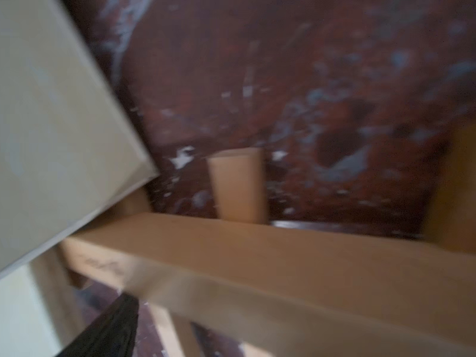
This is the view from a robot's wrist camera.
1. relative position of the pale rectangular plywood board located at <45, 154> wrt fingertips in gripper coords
left: 79 mm, up: 58 mm, forward: 20 mm
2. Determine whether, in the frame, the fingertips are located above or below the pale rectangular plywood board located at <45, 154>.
below
